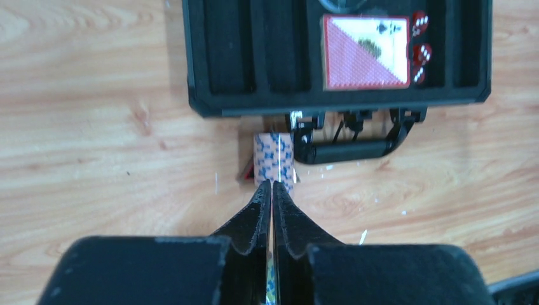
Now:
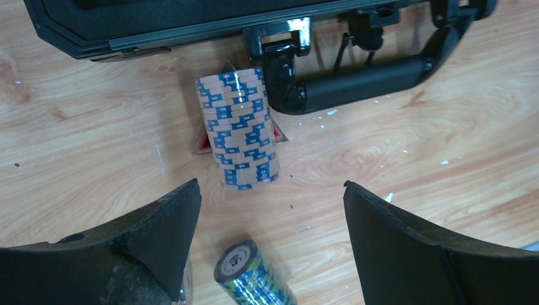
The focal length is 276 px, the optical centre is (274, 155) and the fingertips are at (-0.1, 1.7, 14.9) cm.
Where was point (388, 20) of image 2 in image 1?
[366, 117]
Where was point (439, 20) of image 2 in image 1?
[394, 120]
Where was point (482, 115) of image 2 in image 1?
[428, 183]
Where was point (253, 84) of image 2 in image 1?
[288, 142]
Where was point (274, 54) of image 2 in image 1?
[302, 127]
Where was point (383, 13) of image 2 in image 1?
[363, 113]
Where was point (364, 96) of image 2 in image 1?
[350, 159]
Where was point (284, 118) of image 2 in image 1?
[300, 166]
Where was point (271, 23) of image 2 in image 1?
[303, 111]
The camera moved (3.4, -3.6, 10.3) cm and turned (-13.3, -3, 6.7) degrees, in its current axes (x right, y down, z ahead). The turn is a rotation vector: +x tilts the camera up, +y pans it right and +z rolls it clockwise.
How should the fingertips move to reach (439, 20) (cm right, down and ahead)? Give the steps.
Match in image 1: (394, 120)
Lens distortion: small
Corrected for the turn = (394, 120) rotated by (13.3, 3, -6.7) degrees = (411, 34)
Parallax in x = 411 - 439 = -28 px
Pixels from centre = 411 - 274 = 137 px
Depth = (focal length × move right - pixels from centre × move ahead) / parallax = (276 × 3.4 - 137 × 10.3) / (-28) = (938.4 - 1411.1) / (-28) = -472.7 / (-28) = 16.9 cm
Right of the camera ≈ 10.3 cm
Down from the camera ≈ -8.4 cm
Offset = (right, down, depth) - fingertips = (10.3, -8.4, 16.9) - (-0.1, 1.7, 14.9) = (10.4, -10.1, 2.0) cm
Between the fingers? no
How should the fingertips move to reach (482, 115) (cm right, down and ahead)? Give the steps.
Match in image 1: (428, 183)
Lens distortion: small
Corrected for the turn = (428, 183) rotated by (13.3, 3, -6.7) degrees = (448, 99)
Parallax in x = 448 - 482 = -34 px
Pixels from centre = 448 - 274 = 174 px
Depth = (focal length × move right - pixels from centre × move ahead) / parallax = (276 × 3.4 - 174 × 10.3) / (-34) = (938.4 - 1792.2) / (-34) = -853.8 / (-34) = 25.1 cm
Right of the camera ≈ 19.2 cm
Down from the camera ≈ -3.6 cm
Offset = (right, down, depth) - fingertips = (19.2, -3.6, 25.1) - (-0.1, 1.7, 14.9) = (19.3, -5.3, 10.2) cm
Between the fingers? no
